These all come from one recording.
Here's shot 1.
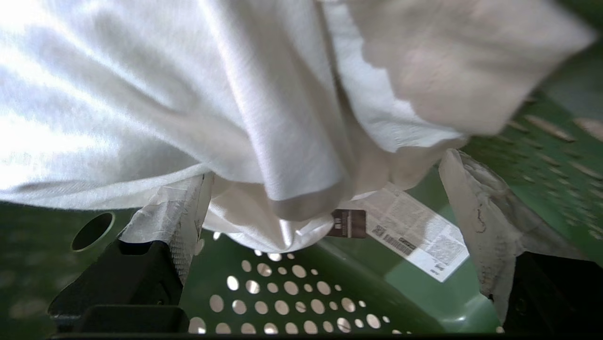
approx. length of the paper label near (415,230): 139 mm
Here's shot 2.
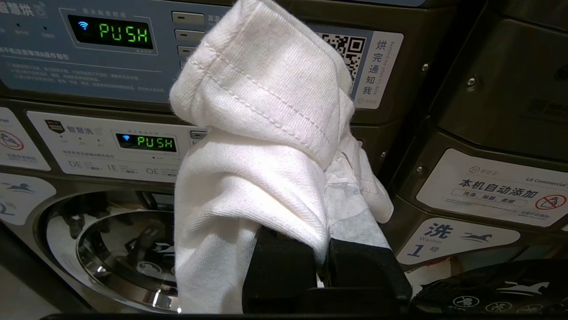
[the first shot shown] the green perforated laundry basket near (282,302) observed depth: 314 mm
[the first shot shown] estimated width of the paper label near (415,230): 67 mm
